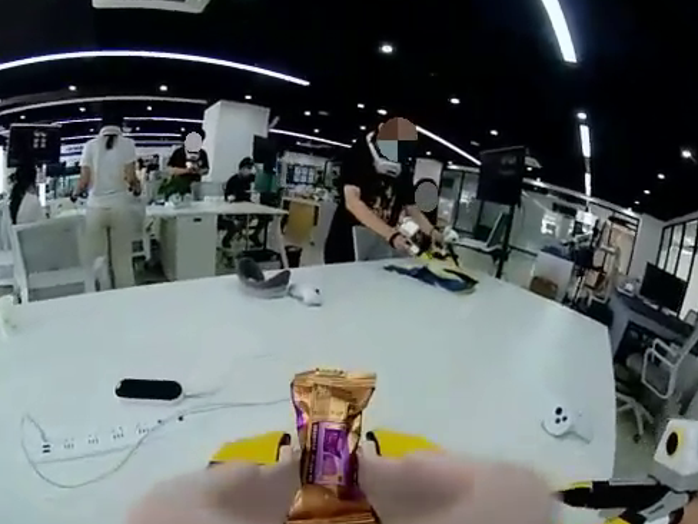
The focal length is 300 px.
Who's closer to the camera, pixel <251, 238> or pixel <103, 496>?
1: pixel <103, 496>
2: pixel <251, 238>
1
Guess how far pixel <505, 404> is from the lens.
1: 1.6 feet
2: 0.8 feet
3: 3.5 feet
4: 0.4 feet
1
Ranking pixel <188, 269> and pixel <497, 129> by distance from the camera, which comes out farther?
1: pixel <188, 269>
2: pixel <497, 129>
2
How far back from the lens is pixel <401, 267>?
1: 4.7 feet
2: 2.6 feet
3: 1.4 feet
1
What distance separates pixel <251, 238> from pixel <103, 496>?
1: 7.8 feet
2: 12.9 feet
2
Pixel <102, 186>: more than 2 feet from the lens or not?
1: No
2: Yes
2
